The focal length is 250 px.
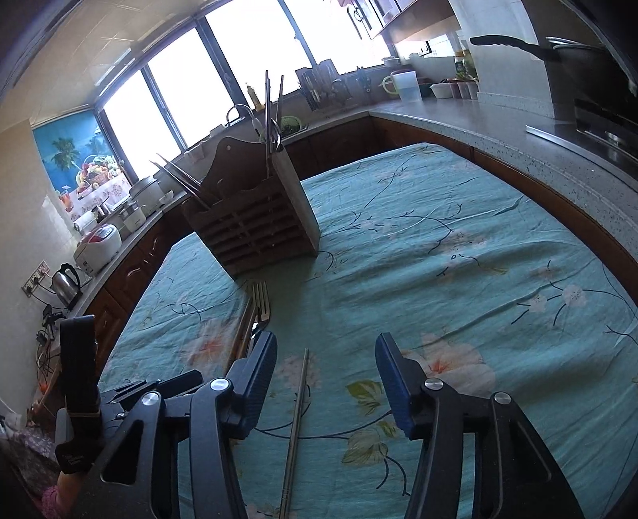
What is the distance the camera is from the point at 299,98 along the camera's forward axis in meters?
1.405

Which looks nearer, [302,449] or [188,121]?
[302,449]

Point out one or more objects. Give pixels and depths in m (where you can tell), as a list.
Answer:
- rice cooker [100,244]
- holder [255,224]: 0.290 m
- metal chopstick [299,399]: 0.174 m
- kettle [68,284]

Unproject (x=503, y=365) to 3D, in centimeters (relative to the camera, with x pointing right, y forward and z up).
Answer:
(12.4, 12.7, -6.4)

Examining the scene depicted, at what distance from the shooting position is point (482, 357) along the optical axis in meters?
0.141

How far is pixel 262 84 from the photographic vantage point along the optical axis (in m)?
1.439

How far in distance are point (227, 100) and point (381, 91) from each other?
122.1cm

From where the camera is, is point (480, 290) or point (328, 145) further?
point (328, 145)

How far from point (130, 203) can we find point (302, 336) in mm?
1792

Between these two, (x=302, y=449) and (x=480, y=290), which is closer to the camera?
(x=302, y=449)

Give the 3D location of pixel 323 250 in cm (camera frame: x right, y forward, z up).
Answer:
(0.0, 31.8, 2.9)

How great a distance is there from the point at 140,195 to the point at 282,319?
6.347ft

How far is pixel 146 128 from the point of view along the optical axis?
1.526 metres

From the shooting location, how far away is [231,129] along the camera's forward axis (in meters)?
1.532

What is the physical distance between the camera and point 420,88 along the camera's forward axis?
95.2 centimetres

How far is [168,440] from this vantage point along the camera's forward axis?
0.052m

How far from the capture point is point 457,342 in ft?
0.520

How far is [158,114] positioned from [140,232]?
1300 millimetres
